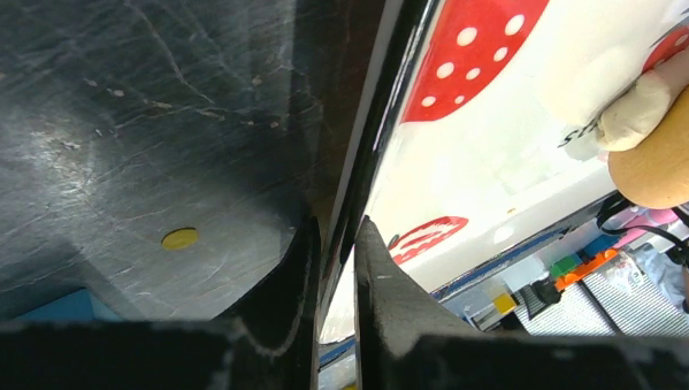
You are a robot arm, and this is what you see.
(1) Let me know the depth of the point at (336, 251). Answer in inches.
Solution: Around 4.5 in.
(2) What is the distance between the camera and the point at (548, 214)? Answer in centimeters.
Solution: Around 35.4 cm.
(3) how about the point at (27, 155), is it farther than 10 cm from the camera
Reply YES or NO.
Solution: NO.
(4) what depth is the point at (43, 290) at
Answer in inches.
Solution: Around 4.2 in.
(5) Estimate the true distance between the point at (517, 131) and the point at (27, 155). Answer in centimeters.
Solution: Around 14.1 cm.
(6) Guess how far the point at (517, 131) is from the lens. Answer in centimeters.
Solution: Around 16.6 cm.
